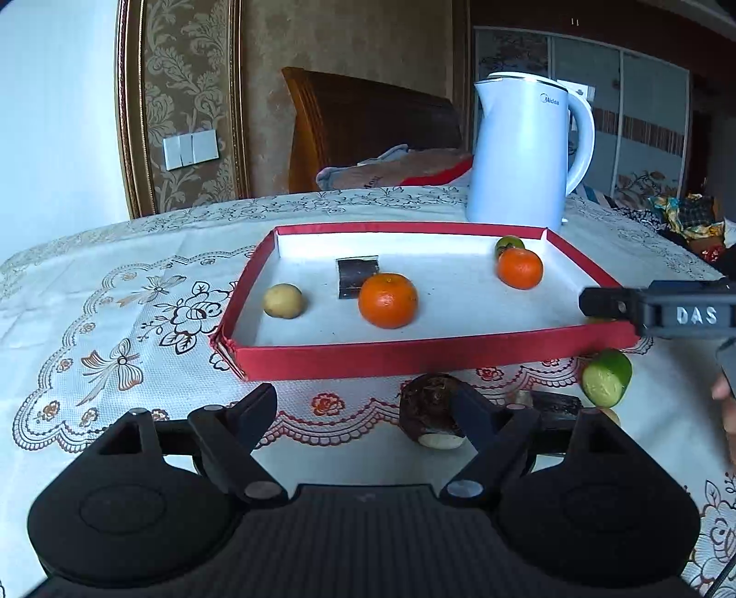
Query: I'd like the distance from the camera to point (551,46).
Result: Estimated at 2.320 metres.
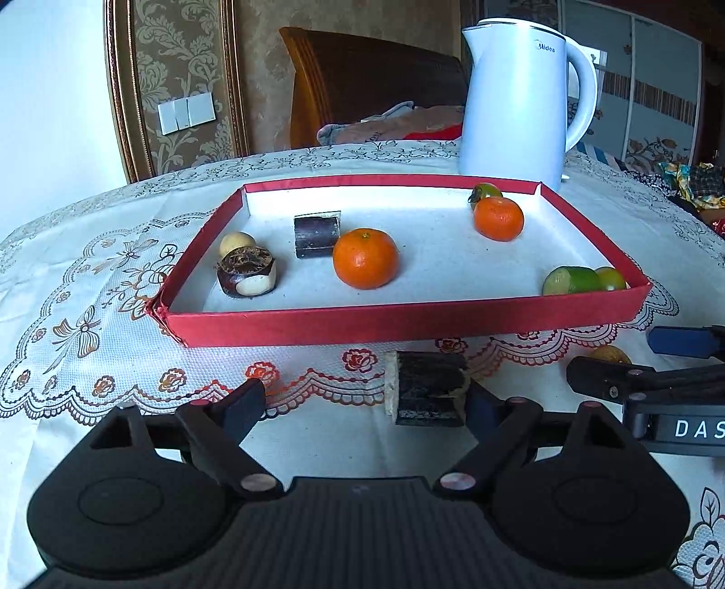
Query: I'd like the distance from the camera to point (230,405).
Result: Estimated at 0.103 metres.
